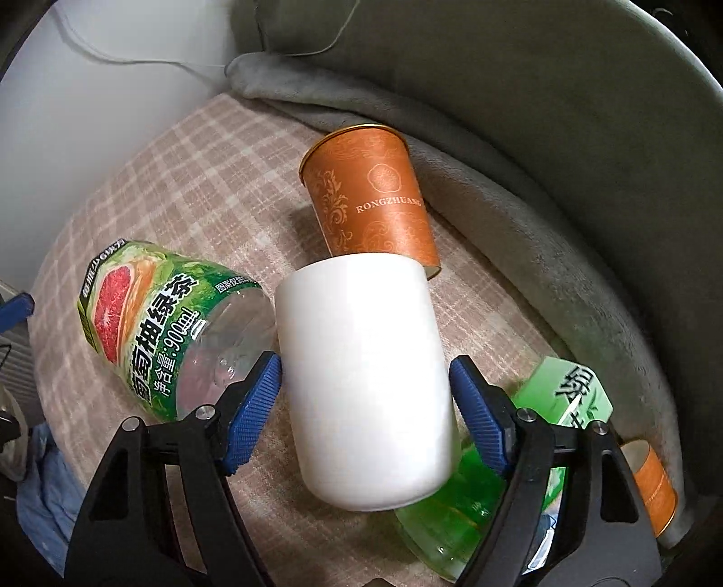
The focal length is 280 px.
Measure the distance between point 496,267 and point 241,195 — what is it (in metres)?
0.20

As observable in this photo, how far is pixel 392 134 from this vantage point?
0.442 feet

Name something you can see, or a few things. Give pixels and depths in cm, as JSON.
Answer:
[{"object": "orange paper cup", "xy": [371, 199], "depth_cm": 12.5}, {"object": "white cup", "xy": [366, 379], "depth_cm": 8.5}]

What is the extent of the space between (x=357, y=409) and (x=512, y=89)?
0.601 feet

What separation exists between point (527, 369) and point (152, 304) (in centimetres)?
20.0

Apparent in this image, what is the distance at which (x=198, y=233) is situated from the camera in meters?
0.18

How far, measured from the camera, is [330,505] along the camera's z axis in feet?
0.40

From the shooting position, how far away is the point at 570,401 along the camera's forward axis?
0.306ft

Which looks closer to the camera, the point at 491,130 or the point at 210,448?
the point at 210,448

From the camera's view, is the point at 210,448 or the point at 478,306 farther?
the point at 478,306

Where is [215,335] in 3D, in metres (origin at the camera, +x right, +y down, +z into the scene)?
(-0.051, 0.017, 0.086)

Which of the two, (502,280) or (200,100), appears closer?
(502,280)

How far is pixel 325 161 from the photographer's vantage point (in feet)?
0.44

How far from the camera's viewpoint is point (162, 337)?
0.247ft

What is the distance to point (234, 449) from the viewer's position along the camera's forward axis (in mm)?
63

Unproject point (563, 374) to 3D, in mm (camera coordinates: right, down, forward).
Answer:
(100, 44, 107)

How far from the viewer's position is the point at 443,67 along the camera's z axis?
142 mm

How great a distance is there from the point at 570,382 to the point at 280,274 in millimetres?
176
